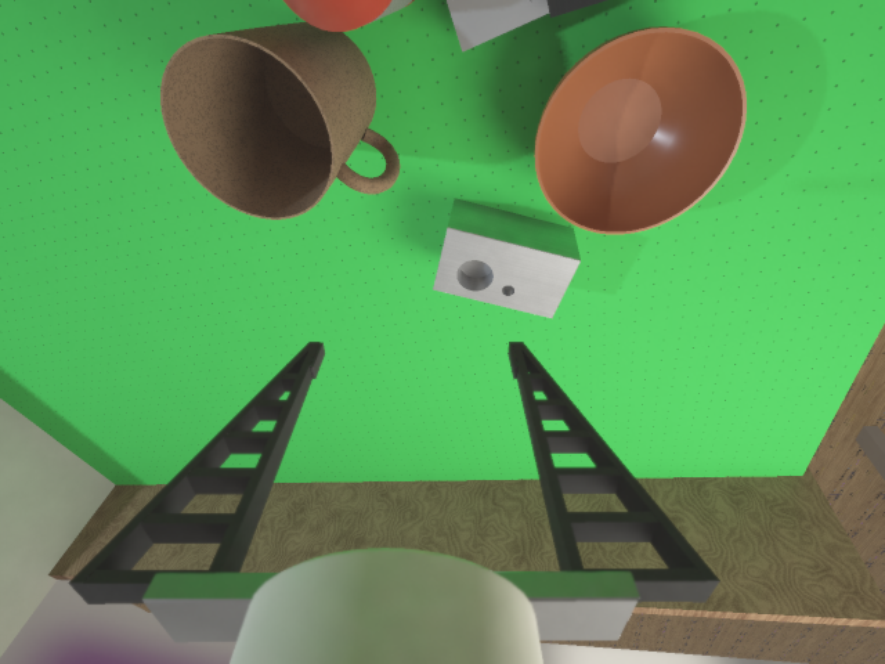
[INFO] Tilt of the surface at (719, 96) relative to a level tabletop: 67 degrees
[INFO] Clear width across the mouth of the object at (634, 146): 11.9 cm
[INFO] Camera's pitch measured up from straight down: 42 degrees
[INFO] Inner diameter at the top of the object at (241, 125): 9.1 cm
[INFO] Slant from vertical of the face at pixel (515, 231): 0 degrees
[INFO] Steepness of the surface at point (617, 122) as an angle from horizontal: 0 degrees
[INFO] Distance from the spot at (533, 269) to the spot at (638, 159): 11.1 cm
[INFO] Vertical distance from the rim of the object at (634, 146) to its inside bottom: 5.2 cm
